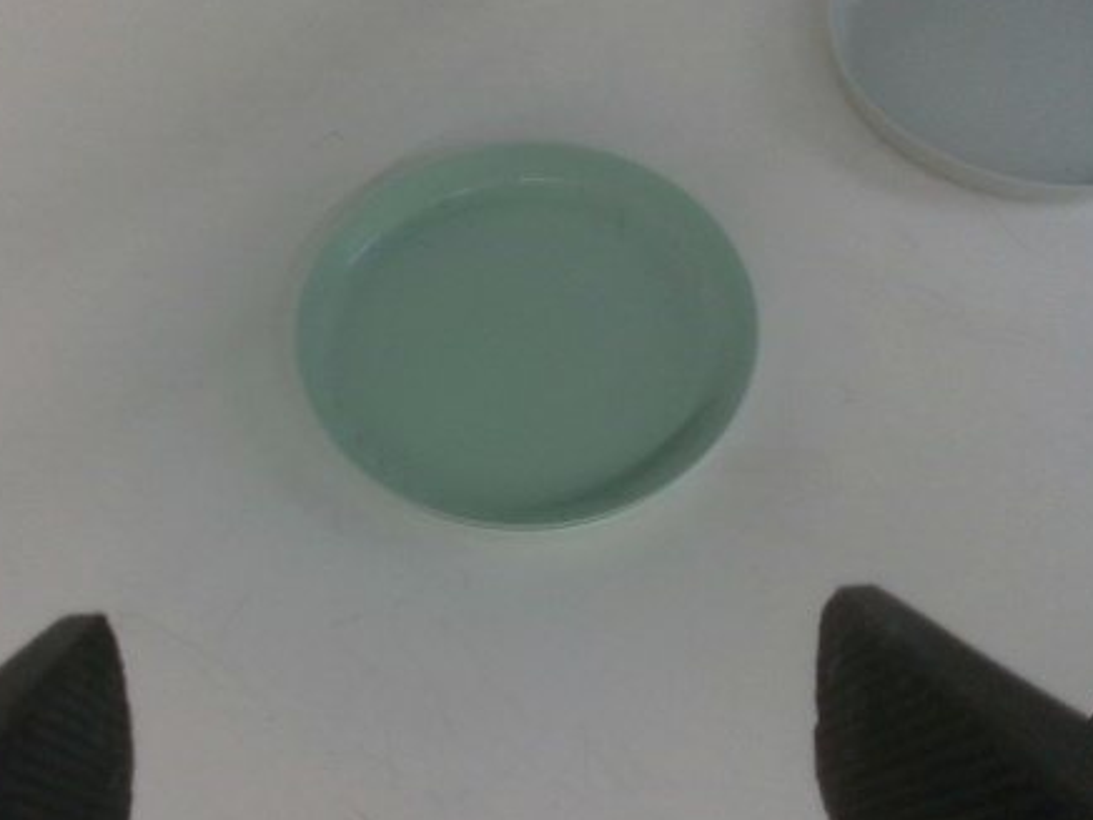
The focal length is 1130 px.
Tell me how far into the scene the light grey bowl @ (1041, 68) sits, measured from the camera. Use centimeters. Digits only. 54.5
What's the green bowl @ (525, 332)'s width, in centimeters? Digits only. 18.8
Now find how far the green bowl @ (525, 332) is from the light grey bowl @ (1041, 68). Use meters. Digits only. 0.288
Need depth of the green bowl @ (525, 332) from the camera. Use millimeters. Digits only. 483
